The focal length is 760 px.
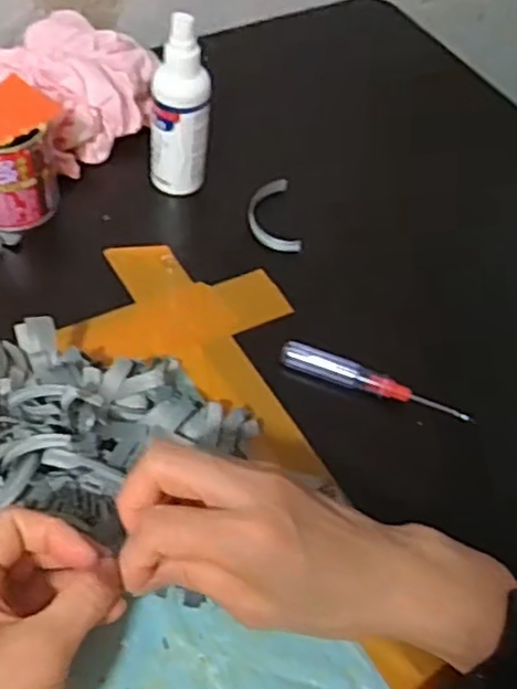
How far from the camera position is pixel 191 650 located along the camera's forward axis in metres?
0.370

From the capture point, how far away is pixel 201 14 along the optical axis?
0.694m

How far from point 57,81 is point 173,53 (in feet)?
0.370

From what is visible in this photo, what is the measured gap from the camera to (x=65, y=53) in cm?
55.6

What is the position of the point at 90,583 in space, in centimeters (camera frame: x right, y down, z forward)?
(-7.1, 10.1, 31.0)

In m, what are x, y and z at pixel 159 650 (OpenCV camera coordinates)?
(-0.050, 0.152, 0.368)

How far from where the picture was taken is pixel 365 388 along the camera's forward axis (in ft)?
1.555

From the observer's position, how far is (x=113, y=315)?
495 mm

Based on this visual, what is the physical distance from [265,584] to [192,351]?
0.204 meters

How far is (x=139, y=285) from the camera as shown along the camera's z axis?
509 millimetres

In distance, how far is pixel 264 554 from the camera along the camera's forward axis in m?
0.306

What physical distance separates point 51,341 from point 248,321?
0.442ft

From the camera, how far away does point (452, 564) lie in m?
0.340

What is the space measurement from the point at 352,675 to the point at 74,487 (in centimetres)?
17.2

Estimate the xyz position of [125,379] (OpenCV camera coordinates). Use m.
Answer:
(-0.075, 0.020, 0.418)

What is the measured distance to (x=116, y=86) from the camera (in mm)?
565
